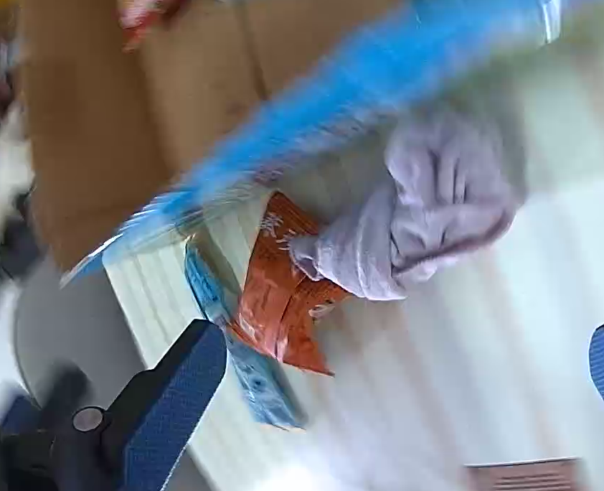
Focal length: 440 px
### What depth would a depth sensor at the camera report for the point near (529, 486)? Report lengths in metres. Answer in JSON.
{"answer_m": 0.223}

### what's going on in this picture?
a gripper is over a pale tabletop with a crumpled light purple cloth, an orange packet and a blue packet next to a cardboard box with a blue edge.

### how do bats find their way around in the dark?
many bats use echolocation, making calls and listening for the echoes.

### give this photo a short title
cloth and packets by a cardboard box

### How much distance separates the camera from the point at (437, 481)? Report lengths in metres. Answer in JSON.
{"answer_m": 0.268}

### Nearer to camera: the point at (113, 46), or the point at (402, 257)? Answer in JSON.
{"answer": "point at (402, 257)"}

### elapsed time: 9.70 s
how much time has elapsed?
9.70 s

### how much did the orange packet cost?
i can't tell its price from the photo.

### Now find how far the point at (181, 51) is from the point near (529, 486). Report lengths in metres. Answer in JSON.
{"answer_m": 0.380}

